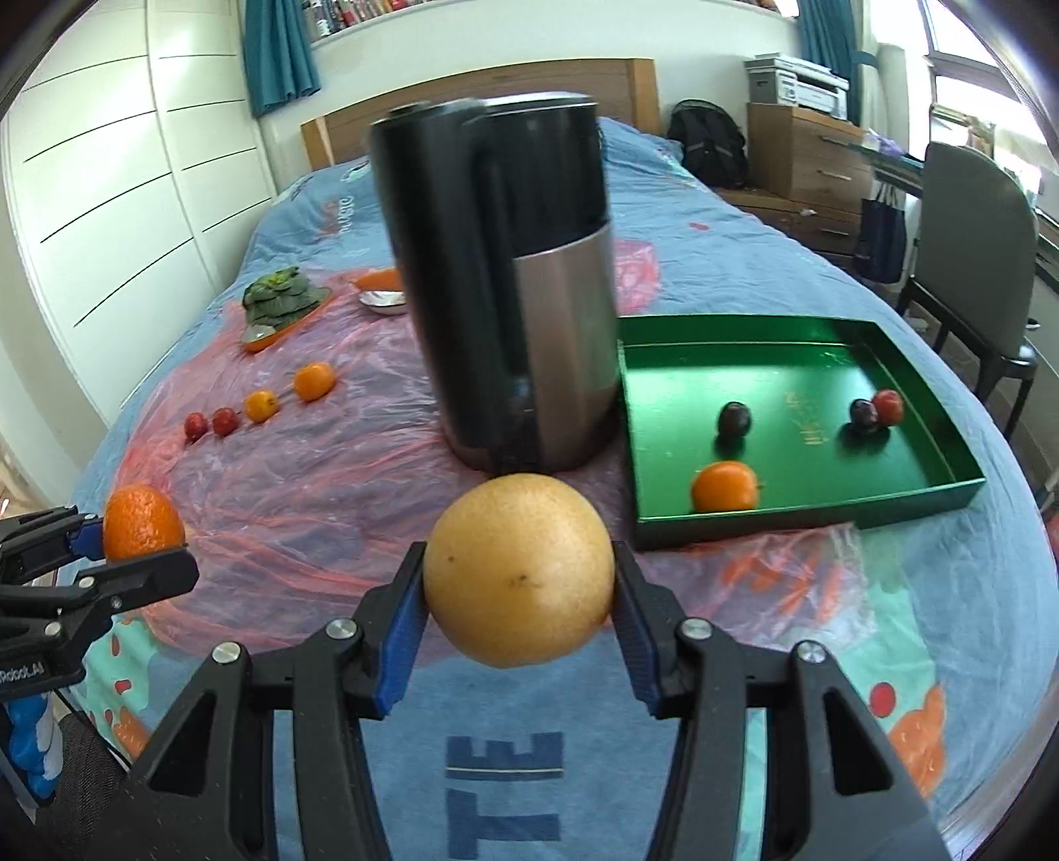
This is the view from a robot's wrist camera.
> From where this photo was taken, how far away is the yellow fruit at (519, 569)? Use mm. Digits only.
87
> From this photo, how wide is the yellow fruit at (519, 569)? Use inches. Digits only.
1.9
